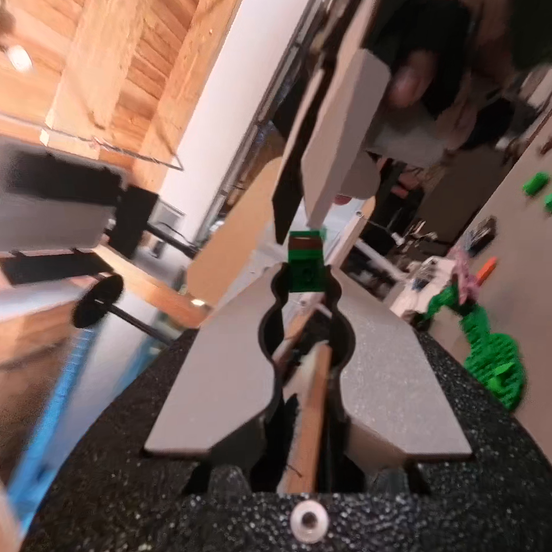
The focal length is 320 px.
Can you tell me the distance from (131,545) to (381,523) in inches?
1.47

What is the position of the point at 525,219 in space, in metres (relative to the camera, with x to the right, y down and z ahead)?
(0.302, -0.066, 0.359)

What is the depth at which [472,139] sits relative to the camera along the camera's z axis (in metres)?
0.183

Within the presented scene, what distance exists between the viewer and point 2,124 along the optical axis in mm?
2742

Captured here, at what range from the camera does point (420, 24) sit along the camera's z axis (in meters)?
0.127

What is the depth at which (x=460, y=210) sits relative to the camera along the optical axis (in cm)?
60.2

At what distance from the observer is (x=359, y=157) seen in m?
0.187

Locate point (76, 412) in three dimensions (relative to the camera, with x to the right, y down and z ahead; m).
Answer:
(-2.880, 2.049, 4.897)

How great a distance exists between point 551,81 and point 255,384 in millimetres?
783

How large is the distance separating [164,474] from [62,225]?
2.486 feet

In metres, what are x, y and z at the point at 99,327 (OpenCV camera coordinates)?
(-2.160, 0.680, 4.225)

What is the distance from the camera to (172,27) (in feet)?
12.041

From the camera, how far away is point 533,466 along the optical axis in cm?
5.4

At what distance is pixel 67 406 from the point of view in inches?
188.06

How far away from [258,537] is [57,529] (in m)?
0.033

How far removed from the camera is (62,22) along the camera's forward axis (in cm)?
273.1

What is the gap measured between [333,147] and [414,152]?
0.043 metres
